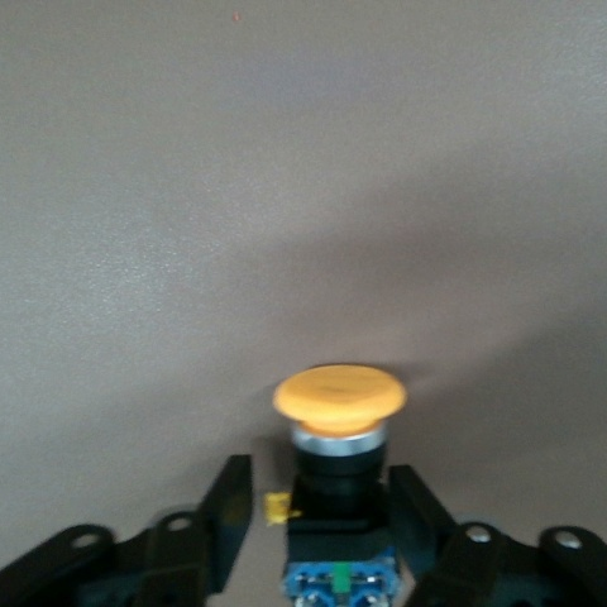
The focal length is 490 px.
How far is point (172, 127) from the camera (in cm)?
15.8
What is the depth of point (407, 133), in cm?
15.9
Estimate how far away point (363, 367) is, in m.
0.165
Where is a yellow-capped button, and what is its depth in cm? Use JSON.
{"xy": [335, 398], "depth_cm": 14.7}
